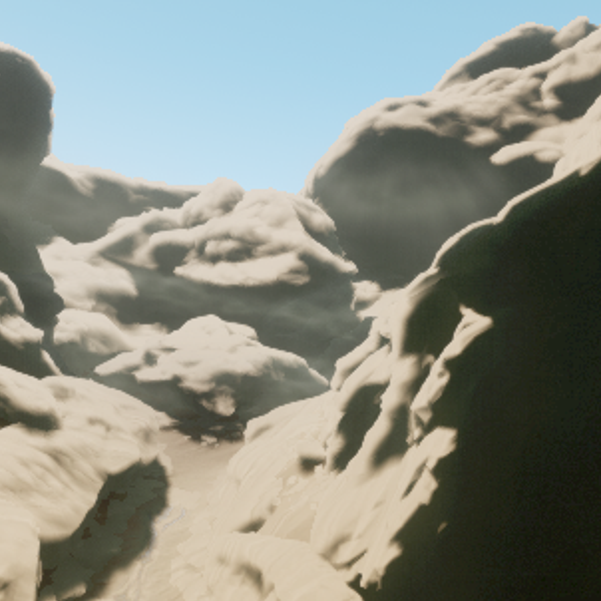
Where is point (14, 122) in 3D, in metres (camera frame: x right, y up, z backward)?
(-27.65, 16.69, -65.28)

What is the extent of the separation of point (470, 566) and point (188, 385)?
3638 centimetres

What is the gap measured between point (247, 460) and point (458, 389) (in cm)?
1683

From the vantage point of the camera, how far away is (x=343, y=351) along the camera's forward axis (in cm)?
7593

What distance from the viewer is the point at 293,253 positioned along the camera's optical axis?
246ft

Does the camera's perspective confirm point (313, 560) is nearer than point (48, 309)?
Yes

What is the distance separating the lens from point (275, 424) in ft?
127

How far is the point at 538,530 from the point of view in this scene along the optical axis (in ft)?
49.6

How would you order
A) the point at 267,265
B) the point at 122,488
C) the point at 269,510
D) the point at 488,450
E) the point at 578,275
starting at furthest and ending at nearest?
1. the point at 267,265
2. the point at 122,488
3. the point at 269,510
4. the point at 578,275
5. the point at 488,450

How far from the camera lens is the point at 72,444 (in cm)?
3131

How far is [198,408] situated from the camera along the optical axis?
163ft

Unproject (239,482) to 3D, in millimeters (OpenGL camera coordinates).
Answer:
(-3032, -9301, -31156)

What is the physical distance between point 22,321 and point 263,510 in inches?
949

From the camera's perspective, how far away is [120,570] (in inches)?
1101

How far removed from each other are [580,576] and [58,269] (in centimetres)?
7584

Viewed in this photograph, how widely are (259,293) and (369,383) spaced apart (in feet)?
159

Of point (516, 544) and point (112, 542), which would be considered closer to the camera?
point (516, 544)

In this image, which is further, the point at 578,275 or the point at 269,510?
the point at 269,510

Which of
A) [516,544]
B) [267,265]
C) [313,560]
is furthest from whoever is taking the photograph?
[267,265]

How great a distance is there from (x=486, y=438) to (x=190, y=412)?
120 ft

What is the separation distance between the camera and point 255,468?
3061 cm

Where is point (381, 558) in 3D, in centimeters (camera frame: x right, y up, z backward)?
(231, -744, -1737)

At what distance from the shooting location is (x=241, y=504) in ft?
93.1
